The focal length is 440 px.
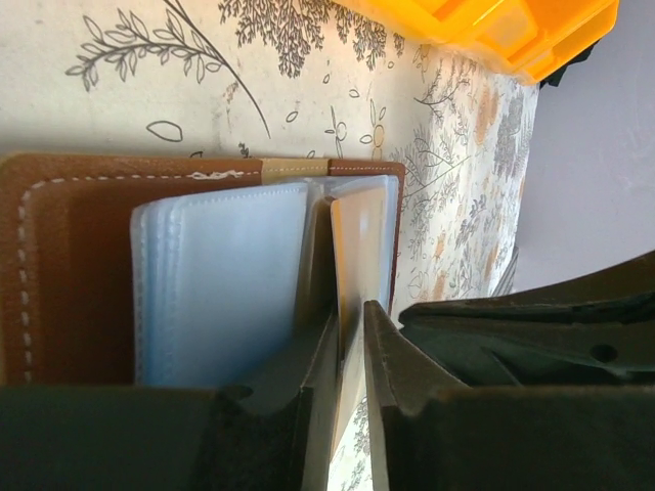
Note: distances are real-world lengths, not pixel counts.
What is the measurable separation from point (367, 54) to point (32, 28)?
0.114 meters

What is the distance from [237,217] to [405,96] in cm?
13.1

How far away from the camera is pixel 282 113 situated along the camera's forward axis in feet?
0.399

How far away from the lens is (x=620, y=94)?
642 millimetres

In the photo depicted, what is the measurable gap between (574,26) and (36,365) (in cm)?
25.2

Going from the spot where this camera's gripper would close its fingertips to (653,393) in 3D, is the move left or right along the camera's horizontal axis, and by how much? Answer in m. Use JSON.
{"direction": "right", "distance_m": 0.016}

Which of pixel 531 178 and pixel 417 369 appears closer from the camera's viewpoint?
pixel 417 369

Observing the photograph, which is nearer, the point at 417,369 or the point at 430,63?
the point at 417,369

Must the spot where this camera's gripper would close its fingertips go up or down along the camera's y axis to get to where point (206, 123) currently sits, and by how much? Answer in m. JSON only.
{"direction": "up", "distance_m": 0.047}

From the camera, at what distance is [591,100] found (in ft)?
2.179

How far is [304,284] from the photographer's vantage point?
0.396 feet

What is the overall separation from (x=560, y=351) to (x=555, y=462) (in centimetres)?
16.3

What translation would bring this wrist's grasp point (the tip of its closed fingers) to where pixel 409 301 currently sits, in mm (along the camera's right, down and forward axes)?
(40, 13, 108)

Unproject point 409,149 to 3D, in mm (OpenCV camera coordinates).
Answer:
(40, -46, 211)

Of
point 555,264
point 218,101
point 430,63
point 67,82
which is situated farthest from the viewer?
point 555,264

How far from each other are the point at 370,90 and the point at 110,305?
0.400ft

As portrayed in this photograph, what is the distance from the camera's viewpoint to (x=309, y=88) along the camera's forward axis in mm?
130

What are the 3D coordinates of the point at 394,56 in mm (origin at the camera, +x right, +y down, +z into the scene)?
(27, -77, 178)

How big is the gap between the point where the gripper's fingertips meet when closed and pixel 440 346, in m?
0.062

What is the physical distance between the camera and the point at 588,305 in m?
0.182

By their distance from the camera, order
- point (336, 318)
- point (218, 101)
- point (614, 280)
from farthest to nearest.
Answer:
1. point (614, 280)
2. point (336, 318)
3. point (218, 101)

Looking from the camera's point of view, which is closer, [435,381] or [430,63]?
[435,381]

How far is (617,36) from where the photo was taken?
625 millimetres

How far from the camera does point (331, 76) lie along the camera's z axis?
139mm

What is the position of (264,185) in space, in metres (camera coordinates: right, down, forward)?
(-0.016, -0.015, 0.112)

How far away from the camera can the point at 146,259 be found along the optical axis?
0.074 m

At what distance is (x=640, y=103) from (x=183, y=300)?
77.8 cm
